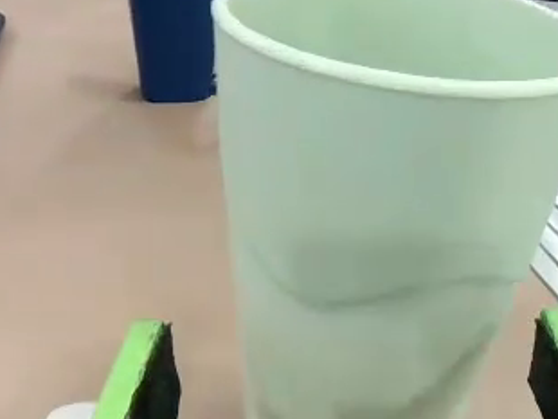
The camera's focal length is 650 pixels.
Q1. How far from the tumbler at (400, 249) is the point at (222, 369)?
A1. ~15.2 centimetres

Q2. How far from the mug at (177, 13) is the point at (389, 261)?
A2. ~34.1 centimetres

Q3. How far from the point at (427, 58) is the point at (202, 187)?
A3. ~21.4 centimetres

Q4. How far from the point at (110, 103) is the point at (344, 380)?
A4. ~35.7 centimetres

Q5. Which one is closer up, the mug at (177, 13) or the point at (344, 380)?
A5. The nearer one is the point at (344, 380).

